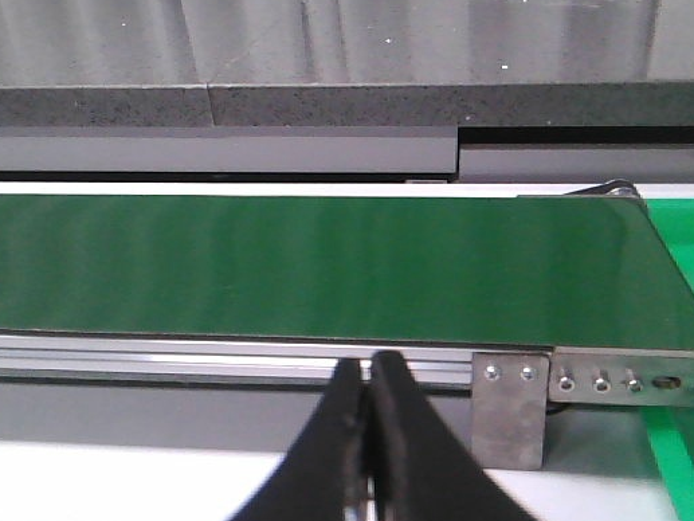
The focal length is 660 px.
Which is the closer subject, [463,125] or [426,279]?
[426,279]

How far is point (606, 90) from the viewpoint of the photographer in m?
0.55

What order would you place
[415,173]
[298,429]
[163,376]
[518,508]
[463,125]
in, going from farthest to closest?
[415,173]
[463,125]
[298,429]
[163,376]
[518,508]

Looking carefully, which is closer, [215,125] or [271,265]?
[271,265]

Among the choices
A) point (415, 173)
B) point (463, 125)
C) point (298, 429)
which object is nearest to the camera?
point (298, 429)

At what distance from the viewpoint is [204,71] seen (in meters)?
0.63

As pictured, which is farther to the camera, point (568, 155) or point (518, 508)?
point (568, 155)

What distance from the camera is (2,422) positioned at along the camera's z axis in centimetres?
37.8

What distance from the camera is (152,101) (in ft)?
1.97

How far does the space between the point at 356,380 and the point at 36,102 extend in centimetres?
61.0

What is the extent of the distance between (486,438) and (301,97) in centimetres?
36.4

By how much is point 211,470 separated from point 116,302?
97mm

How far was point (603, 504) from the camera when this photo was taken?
308mm

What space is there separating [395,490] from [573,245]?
31.7 cm

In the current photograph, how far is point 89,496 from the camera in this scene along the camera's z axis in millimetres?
331

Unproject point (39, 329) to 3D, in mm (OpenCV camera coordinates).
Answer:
(-148, 33, 326)

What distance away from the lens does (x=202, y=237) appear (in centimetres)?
39.9

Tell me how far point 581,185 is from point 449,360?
1.174ft

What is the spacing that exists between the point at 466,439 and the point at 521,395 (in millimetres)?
46

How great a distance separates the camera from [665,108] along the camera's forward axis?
549mm

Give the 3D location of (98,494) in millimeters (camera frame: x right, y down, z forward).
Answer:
(-120, 112, 331)

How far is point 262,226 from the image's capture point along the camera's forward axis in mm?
406

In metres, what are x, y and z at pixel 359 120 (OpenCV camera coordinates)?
(0.011, -0.126, 0.587)
